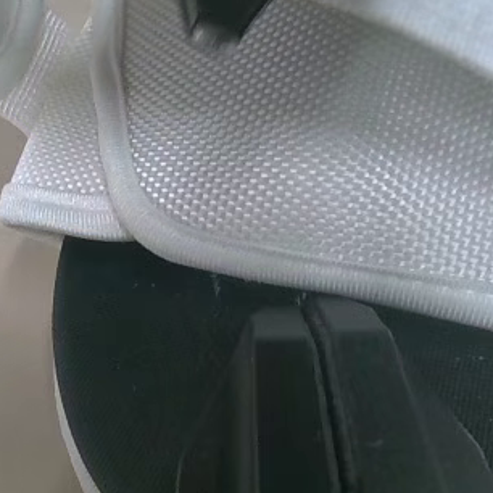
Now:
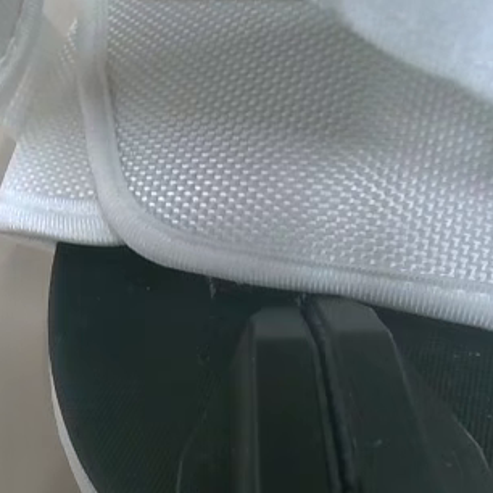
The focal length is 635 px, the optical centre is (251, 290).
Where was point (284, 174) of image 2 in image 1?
[294, 172]
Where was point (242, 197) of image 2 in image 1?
[252, 194]
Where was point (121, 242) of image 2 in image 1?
[131, 237]
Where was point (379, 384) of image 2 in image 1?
on the gripper
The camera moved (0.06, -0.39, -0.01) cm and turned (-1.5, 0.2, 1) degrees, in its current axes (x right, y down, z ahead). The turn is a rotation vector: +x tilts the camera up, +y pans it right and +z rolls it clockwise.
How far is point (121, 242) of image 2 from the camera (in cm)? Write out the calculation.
In image 1: (131, 237)
Lens distortion: small
Without the rotation = (131, 237) rotated by (1.5, -0.2, -1) degrees = (127, 222)
Parallax in y = 222 - 242 = -20 px
Pixels from centre = 222 - 290 = -68 px
Depth = (focal length × move down - pixels from centre × move ahead) / parallax = (635 × (-0.39) - (-68) × (-0.01)) / (-20) = (-247.65 - 0.68) / (-20) = -248.33 / (-20) = 12.4 cm
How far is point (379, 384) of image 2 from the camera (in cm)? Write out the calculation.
In image 1: it moves with the camera, so can't triangulate
Estimated depth ≈ 6.5 cm
